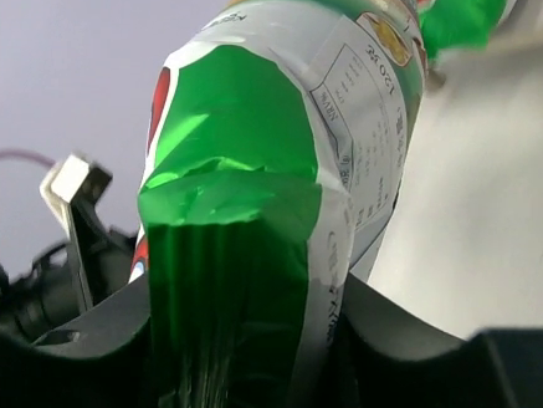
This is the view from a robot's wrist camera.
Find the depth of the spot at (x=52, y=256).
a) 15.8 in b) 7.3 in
a
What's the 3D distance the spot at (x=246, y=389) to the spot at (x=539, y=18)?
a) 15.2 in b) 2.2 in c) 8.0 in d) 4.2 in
a
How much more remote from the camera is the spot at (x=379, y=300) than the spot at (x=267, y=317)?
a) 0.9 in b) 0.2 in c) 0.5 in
a
